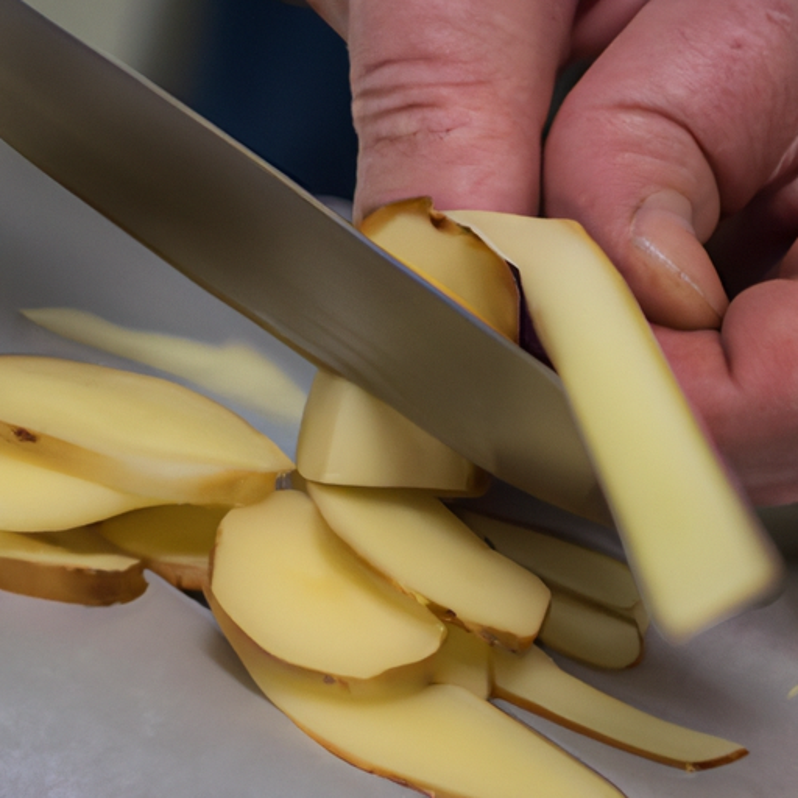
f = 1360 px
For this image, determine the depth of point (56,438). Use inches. Roughly 6.7in.
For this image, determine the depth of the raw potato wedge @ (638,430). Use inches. Roughly 6.0in.
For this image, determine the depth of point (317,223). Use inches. Roughly 6.5in.
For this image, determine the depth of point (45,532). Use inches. Roughly 6.8in.
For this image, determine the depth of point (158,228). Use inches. Roughly 7.4in.
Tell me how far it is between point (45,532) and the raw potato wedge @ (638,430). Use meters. Somewhere around 0.076m.
